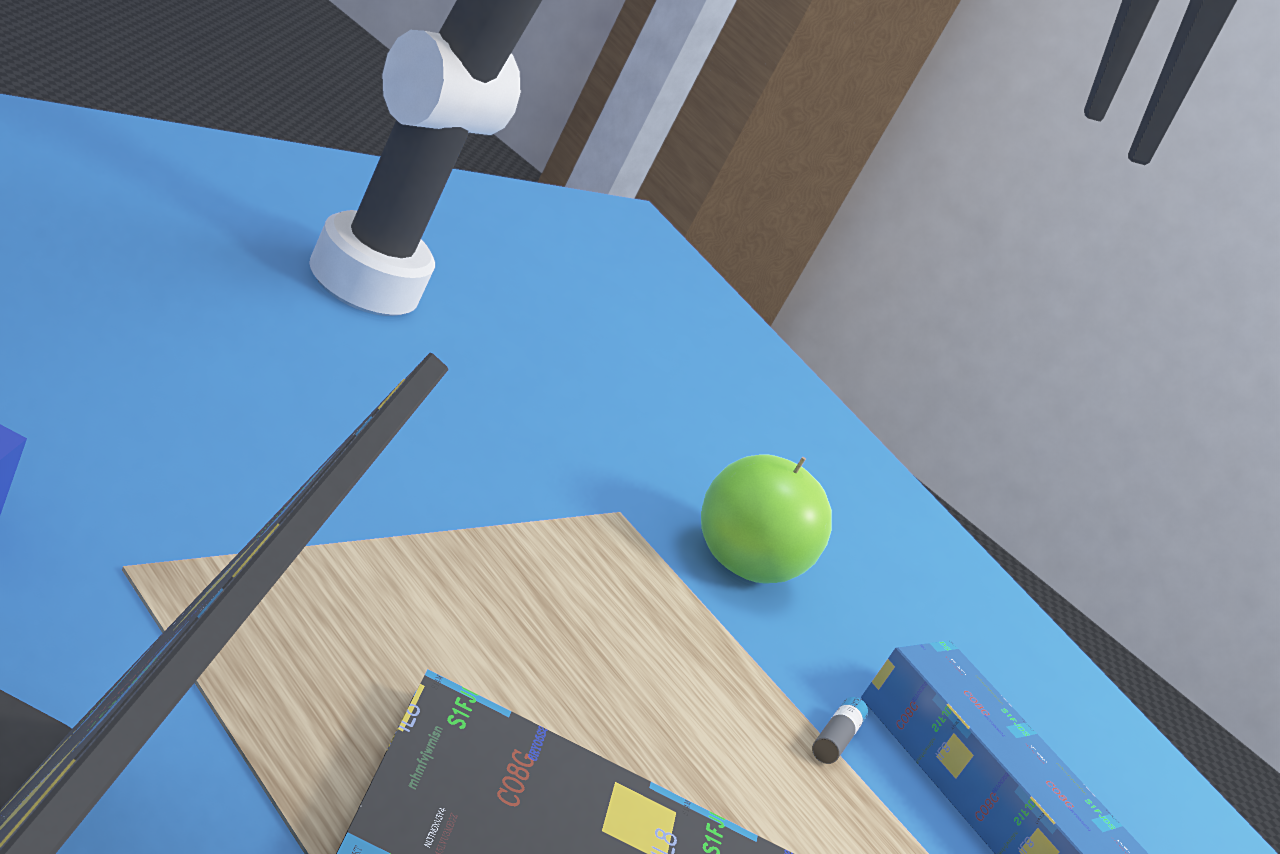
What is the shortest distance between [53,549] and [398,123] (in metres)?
0.36

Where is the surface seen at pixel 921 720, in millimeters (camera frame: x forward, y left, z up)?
(857, -147, -153)

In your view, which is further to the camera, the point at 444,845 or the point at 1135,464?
the point at 1135,464

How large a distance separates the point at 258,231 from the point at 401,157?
0.385 feet

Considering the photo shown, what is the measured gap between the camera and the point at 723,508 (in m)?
0.90

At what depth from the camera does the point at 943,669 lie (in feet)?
2.86

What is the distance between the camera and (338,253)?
971mm

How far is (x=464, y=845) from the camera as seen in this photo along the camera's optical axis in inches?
25.08

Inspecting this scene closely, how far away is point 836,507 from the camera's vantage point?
3.484 feet

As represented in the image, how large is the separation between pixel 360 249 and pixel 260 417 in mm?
165

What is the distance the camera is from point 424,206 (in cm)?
97.0

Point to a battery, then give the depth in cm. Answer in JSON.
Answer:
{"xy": [840, 730], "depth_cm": 82.2}

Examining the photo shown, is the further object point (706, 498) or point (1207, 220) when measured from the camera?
point (1207, 220)

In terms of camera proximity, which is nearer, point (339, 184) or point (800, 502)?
point (800, 502)

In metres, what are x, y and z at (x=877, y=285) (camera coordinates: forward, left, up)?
(3.476, -0.503, 0.300)

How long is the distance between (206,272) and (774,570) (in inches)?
14.38

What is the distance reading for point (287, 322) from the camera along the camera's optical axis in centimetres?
93.5

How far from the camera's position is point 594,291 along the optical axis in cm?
116.7
